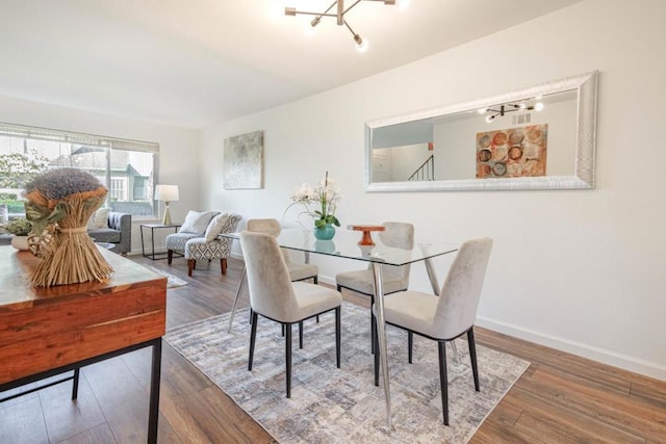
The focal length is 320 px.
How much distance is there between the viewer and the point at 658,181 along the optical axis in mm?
1933

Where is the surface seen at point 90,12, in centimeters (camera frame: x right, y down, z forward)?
(-171, -147, 229)

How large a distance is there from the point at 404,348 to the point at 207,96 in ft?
12.2

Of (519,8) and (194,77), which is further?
(194,77)

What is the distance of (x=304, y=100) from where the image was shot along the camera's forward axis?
4172mm

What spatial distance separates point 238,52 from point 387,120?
1.50 m

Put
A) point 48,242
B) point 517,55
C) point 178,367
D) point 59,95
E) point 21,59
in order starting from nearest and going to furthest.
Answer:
point 48,242
point 178,367
point 517,55
point 21,59
point 59,95

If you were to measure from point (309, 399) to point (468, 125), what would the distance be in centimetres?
237

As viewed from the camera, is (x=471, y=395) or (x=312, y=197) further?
(x=312, y=197)

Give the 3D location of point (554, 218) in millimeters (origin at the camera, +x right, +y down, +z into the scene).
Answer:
(1575, -22, 2312)

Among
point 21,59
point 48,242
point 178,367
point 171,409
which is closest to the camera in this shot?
point 48,242

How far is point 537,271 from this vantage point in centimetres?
241

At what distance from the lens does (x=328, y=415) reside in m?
1.58

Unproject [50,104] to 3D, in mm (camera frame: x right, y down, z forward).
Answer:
(-3980, -1657, 4574)

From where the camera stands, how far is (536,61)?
2.34 meters

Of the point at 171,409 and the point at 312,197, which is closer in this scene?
the point at 171,409

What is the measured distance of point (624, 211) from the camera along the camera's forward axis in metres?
2.05

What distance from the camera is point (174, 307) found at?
121 inches

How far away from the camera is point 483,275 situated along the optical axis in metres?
1.66

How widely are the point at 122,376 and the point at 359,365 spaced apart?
1.40 m

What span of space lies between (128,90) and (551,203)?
180 inches

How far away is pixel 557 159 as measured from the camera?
2.27m

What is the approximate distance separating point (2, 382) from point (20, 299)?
0.21 m
